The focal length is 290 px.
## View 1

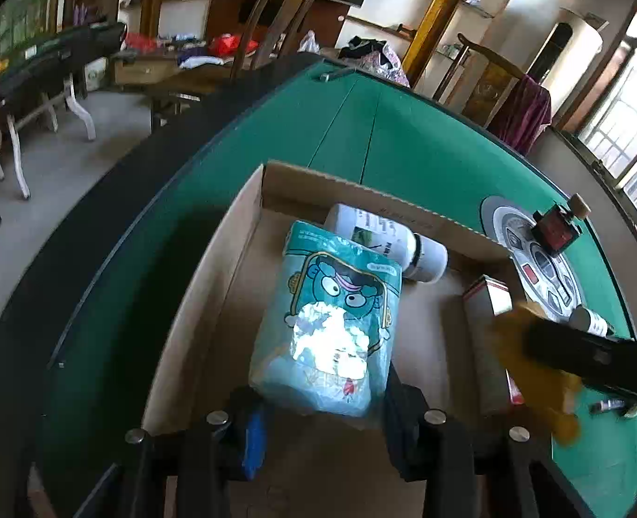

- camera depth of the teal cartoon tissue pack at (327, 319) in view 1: 0.095m.
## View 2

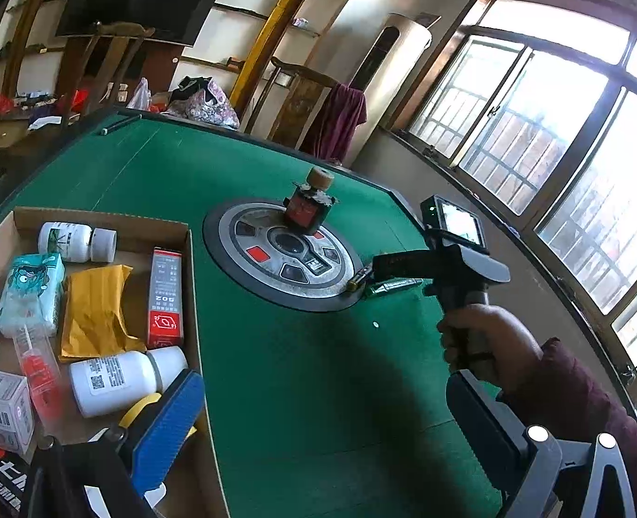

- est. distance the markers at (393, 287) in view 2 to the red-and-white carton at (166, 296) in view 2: 0.301m.
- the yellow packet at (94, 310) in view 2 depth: 0.150m.
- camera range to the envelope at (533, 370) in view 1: 0.103m.
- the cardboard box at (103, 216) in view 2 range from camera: 0.207m.
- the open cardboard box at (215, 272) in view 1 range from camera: 0.131m.
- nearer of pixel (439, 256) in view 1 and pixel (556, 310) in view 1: Pixel (439, 256) in view 1.
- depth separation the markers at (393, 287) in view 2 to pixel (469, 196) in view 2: 0.932m.
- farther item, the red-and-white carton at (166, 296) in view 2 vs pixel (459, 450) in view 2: Pixel (459, 450) in view 2.
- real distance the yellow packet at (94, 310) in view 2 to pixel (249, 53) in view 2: 2.239m.
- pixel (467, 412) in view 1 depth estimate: 0.141m.
